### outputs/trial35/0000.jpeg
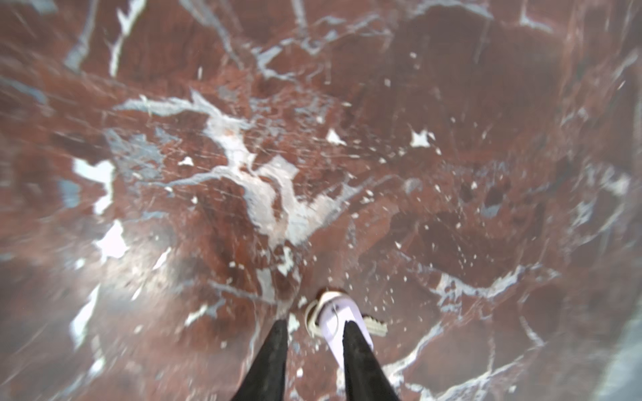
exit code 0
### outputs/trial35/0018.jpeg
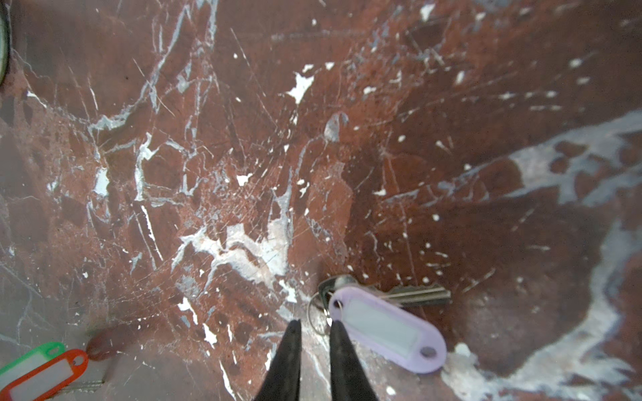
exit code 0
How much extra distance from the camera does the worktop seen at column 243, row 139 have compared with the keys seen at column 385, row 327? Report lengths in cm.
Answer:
2.0 cm
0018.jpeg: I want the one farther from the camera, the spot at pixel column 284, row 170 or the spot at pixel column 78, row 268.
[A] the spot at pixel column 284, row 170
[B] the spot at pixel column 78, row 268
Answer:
[B]
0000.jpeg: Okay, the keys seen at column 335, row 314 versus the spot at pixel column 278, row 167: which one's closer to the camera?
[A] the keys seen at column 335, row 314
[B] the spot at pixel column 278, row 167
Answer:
[B]
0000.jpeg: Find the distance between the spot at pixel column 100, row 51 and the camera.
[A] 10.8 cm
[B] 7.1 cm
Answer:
[B]
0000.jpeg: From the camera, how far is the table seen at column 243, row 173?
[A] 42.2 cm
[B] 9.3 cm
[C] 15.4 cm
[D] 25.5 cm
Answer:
[B]
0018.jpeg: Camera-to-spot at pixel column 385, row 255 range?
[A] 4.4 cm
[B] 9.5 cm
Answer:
[B]
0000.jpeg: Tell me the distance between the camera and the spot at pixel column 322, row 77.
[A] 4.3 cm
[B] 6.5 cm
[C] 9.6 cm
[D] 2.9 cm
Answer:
[C]
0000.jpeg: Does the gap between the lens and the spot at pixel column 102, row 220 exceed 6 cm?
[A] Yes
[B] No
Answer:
[A]
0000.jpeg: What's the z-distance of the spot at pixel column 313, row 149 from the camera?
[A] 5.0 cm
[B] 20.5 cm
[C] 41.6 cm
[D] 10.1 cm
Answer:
[D]
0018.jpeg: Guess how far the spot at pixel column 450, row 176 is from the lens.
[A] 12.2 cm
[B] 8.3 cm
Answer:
[B]
